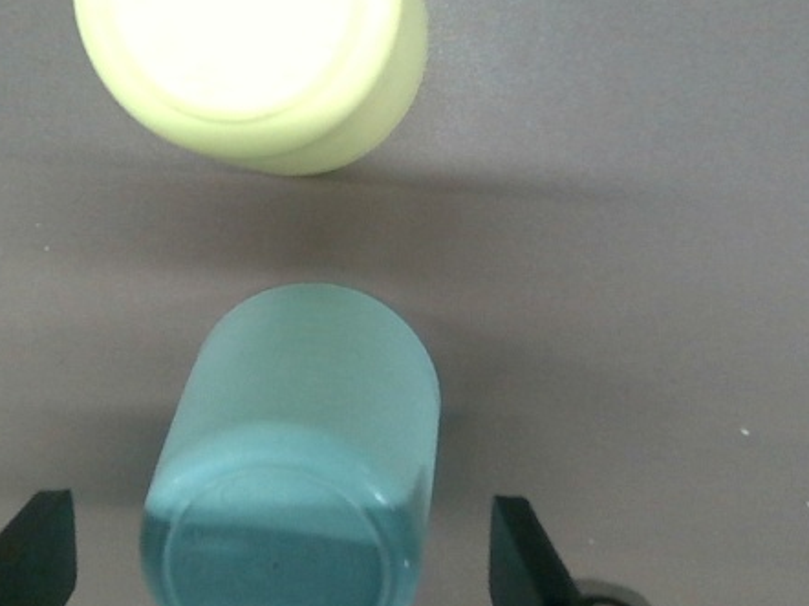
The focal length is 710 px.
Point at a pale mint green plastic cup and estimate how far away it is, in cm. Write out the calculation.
Location: (288, 500)
Opposite edges: (160, 459), (429, 502)
Size in the image = sqrt((429 - 160)^2 + (502 - 459)^2) = 272 px
Physical size ≈ 5.6 cm
Depth = focal length * physical size / size in the image = 710 * 5.6 / 272 = 14.6 cm
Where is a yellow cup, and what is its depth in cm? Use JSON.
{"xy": [251, 4], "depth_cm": 11.7}
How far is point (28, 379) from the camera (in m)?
0.221
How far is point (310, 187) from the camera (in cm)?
20.5
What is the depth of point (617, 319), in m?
0.207
